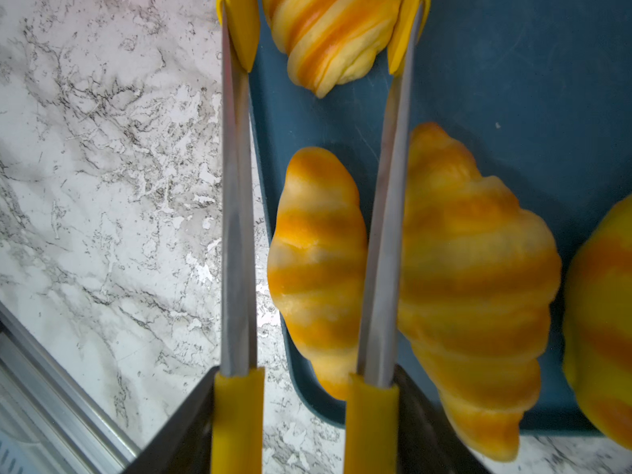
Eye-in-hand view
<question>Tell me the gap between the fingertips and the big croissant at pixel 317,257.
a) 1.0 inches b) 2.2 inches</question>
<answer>b)</answer>
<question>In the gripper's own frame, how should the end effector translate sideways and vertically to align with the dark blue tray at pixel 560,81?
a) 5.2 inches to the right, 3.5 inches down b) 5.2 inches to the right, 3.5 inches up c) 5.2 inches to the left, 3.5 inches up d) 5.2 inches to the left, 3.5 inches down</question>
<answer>b)</answer>
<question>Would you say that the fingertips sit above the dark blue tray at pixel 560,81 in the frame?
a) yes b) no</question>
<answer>b)</answer>
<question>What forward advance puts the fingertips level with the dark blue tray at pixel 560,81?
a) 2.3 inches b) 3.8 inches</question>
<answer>b)</answer>
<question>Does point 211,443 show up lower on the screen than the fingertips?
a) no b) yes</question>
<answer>b)</answer>
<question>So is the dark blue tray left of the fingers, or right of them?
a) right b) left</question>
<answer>a)</answer>
